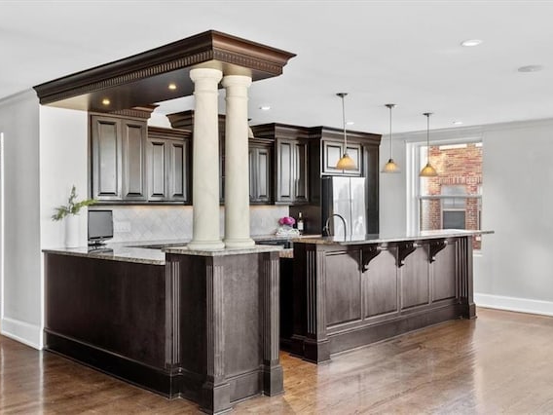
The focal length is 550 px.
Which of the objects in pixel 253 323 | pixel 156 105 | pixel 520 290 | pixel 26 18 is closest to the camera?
pixel 26 18

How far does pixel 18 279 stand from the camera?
5648mm

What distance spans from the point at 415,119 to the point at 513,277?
2543 mm

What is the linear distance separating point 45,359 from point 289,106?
361 cm

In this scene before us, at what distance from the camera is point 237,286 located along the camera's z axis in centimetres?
386

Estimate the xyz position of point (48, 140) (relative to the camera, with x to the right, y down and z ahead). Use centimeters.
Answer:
(-217, -63, 526)

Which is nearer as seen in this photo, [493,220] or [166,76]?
[166,76]

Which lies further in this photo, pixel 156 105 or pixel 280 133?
pixel 280 133

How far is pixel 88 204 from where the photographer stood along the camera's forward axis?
5289 mm

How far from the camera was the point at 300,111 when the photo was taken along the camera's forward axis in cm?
662

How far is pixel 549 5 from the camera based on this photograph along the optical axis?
315cm

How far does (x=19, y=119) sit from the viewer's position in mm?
5551

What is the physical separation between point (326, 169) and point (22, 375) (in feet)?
16.3

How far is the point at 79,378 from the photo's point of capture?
4.39m

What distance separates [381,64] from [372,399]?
2.57 metres

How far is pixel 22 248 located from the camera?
555 cm

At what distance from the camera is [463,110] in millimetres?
6625

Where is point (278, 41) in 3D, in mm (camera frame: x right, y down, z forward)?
(17, -1137, 3789)

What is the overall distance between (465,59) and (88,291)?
12.0ft

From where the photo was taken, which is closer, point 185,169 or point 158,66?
point 158,66

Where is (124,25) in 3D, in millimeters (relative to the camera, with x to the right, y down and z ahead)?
(-947, -1129, 3441)

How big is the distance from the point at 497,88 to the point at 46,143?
4.36 m

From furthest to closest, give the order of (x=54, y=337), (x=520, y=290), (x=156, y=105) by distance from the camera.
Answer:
(x=520, y=290)
(x=156, y=105)
(x=54, y=337)
